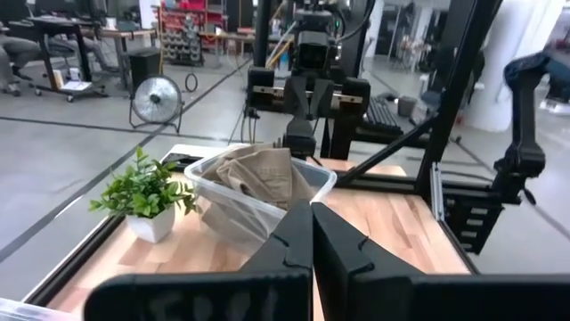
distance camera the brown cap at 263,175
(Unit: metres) 0.617 m
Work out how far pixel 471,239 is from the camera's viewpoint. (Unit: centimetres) 110.5 cm
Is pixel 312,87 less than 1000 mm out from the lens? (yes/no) yes
